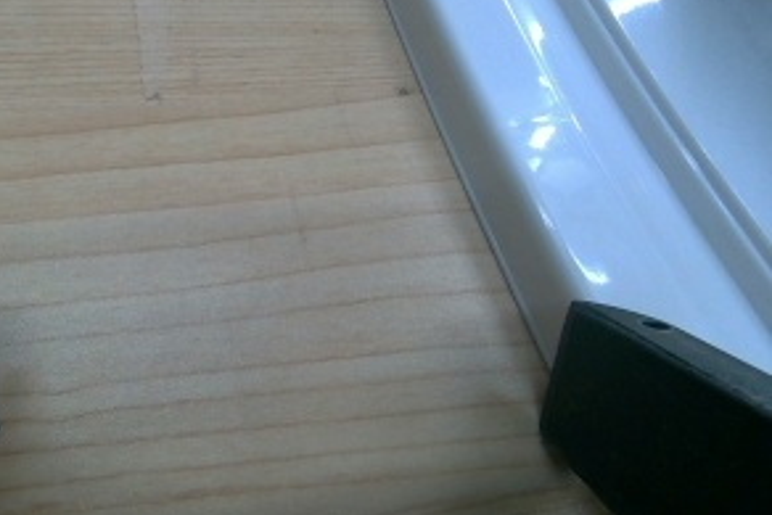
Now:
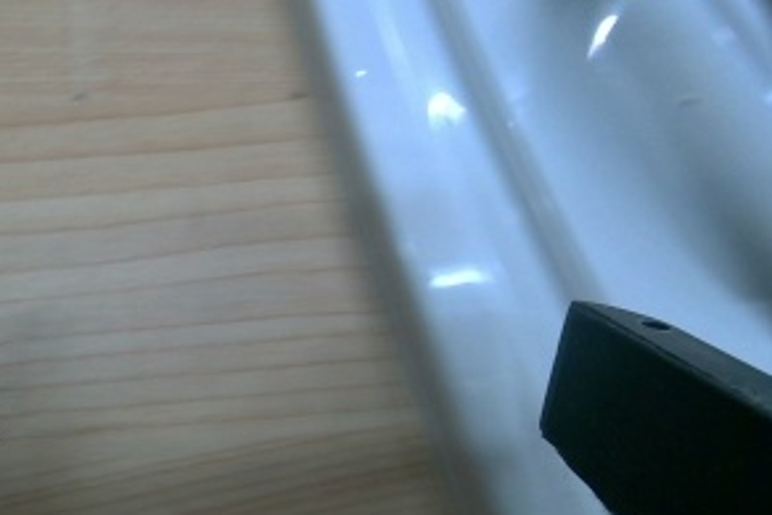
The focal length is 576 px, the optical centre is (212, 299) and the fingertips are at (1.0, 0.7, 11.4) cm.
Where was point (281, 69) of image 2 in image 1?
[383, 63]
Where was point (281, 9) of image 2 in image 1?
out of view
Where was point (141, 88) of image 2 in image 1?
[224, 86]
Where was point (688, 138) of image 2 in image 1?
out of view
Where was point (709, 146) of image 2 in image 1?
out of view
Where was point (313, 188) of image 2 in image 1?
[435, 196]
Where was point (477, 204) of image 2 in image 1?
[637, 216]
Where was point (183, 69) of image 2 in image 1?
[271, 65]
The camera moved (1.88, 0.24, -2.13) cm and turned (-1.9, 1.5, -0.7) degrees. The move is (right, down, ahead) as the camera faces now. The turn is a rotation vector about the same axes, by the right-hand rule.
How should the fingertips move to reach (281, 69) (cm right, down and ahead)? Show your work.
In image 1: (383, 63)
Lens distortion: small
With the camera's turn undone = (383, 63) rotated by (1.9, -1.5, 0.7) degrees = (372, 44)
Disparity in x = 372 - 281 = 91 px
Pixels from centre = 372 - 212 = 160 px
Depth = (focal length * move right - pixels from centre * move ahead) / disparity = (576 * 1.88 - 160 * (-2.13)) / 91 = (1082.88 - (-340.8)) / 91 = 1423.68 / 91 = 15.6 cm
Right of the camera = (x - centre x) * depth / focal length = (281 - 212) * 15.6 / 576 = 1.9 cm
Down from the camera = (y - centre y) * depth / focal length = (69 - 299) * 15.6 / 576 = -6.2 cm
Offset = (right, down, depth) - fingertips = (1.9, -6.2, 15.6) - (1.0, 0.7, 11.4) = (0.9, -6.9, 4.2) cm
Between the fingers? no
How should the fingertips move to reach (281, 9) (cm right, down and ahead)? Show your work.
In image 1: out of view, so can't triangulate
Depth by eye ~ 16.3 cm
Right of the camera = (x - centre x) * depth / focal length = (281 - 212) * 16.3 / 576 = 2.0 cm
Down from the camera = (y - centre y) * depth / focal length = (9 - 299) * 16.3 / 576 = -8.2 cm
Offset = (right, down, depth) - fingertips = (2.0, -8.2, 16.3) - (1.0, 0.7, 11.4) = (1.0, -8.9, 4.9) cm
Between the fingers? no
